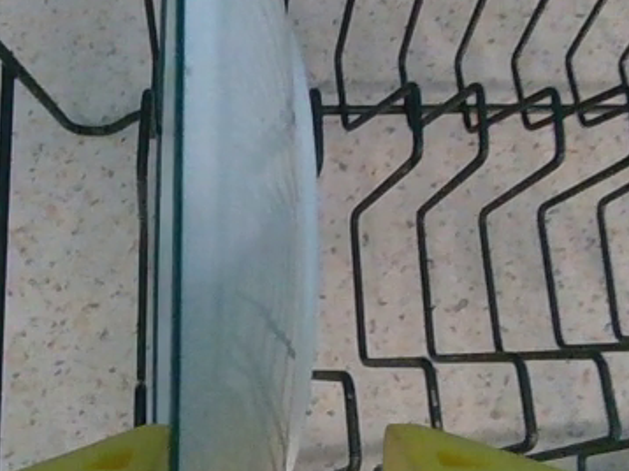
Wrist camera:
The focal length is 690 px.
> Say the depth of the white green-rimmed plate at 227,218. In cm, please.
7.3 cm
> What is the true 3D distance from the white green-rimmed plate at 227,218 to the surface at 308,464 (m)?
0.202 m
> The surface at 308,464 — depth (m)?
0.256 m
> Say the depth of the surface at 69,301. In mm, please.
251 mm
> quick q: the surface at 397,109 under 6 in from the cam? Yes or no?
no
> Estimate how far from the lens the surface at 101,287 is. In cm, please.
25.5 cm
